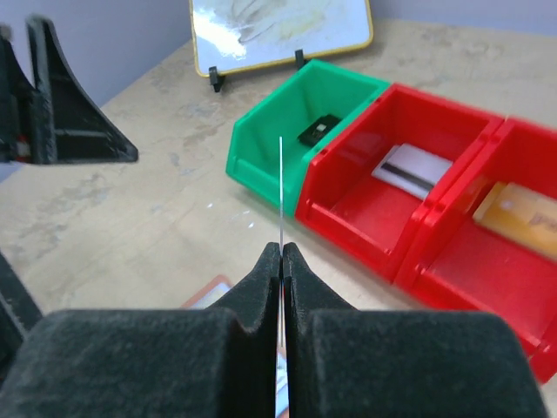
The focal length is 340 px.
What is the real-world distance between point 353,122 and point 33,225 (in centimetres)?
48.7

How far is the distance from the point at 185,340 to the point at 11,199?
2.271 feet

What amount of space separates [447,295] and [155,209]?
0.368 m

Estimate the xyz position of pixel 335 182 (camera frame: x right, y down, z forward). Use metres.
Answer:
(0.054, -0.033, 0.364)

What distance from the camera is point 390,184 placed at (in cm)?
38.5

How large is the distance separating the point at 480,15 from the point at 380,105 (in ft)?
1.050

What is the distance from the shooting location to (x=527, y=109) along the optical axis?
40.6 centimetres

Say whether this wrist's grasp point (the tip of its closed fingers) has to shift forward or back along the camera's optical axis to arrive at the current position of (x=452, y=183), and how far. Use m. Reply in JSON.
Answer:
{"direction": "forward", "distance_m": 0.129}

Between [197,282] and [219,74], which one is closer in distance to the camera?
[197,282]

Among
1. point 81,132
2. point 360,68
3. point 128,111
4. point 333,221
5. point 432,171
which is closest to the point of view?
point 81,132

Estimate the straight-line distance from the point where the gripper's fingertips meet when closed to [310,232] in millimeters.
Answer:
232

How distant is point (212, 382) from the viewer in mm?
31

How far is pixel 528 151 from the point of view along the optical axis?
0.303 meters

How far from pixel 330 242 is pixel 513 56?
14.99 inches

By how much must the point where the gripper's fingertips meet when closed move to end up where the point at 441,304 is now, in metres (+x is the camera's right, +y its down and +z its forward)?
(0.126, 0.056, 0.120)

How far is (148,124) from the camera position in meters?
0.592

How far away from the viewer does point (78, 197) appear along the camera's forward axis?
1.708 feet

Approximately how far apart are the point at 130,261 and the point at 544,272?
43.4 cm

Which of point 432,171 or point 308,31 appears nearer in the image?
point 432,171

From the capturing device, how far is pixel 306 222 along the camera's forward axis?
346mm

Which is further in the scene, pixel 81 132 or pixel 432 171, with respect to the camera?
pixel 432 171

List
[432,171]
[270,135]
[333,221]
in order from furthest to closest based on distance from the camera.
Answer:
[270,135], [432,171], [333,221]

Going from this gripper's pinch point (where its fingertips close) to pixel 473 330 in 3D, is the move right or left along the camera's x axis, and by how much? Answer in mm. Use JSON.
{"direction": "right", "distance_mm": 20}

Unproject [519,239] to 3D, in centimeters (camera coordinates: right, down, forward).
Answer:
(21.3, 2.4, 30.6)

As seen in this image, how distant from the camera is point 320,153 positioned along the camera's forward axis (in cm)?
33.7

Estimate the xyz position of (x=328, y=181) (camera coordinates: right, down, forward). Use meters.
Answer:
(0.046, -0.033, 0.353)

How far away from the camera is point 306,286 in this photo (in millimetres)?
95
